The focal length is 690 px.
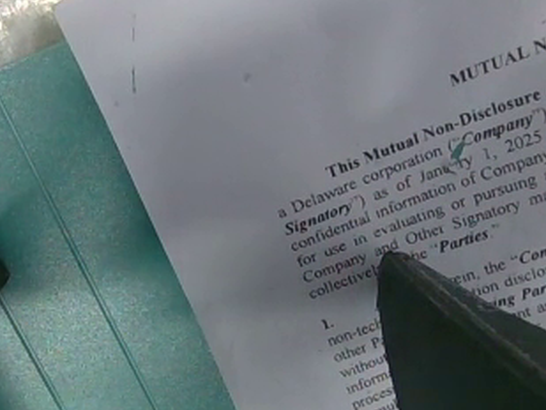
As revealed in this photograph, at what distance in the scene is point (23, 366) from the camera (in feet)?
0.52

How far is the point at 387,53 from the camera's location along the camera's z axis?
0.14 meters

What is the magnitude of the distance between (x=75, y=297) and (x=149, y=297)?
0.055 feet

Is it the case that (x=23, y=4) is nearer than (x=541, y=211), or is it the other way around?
(x=23, y=4)

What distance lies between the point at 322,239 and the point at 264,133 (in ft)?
0.09

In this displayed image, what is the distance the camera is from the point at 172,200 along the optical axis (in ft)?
0.48

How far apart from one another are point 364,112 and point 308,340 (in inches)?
2.11

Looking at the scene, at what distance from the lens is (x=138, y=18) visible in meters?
0.13

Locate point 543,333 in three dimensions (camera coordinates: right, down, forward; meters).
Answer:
(0.038, 0.018, 0.102)

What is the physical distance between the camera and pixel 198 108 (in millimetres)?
140

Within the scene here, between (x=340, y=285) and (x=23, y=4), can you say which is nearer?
(x=23, y=4)

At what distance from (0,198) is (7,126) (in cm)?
1.6

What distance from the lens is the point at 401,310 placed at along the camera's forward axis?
0.13 metres

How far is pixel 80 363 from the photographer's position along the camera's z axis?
0.519 ft

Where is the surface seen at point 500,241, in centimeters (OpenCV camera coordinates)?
(4.9, 0.8, 15.4)

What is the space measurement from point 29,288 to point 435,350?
88 mm

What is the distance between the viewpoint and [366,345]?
0.16m

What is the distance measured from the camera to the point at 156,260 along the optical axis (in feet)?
0.49

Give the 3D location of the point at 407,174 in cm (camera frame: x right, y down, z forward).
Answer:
(2.8, -0.7, 14.7)

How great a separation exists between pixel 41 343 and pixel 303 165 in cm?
7.2
